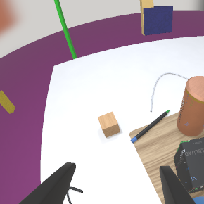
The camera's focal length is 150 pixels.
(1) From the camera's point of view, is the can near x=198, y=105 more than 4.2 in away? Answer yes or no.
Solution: yes
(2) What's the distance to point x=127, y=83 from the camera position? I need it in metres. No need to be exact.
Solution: Close to 0.44 m.
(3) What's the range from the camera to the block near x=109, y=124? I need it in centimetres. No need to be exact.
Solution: Roughly 31 cm from the viewpoint.
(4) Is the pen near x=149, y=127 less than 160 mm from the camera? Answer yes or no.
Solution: no
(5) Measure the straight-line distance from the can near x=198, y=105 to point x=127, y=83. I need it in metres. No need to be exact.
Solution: I get 0.25 m.
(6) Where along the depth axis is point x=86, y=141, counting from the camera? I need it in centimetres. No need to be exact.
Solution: Approximately 34 cm.
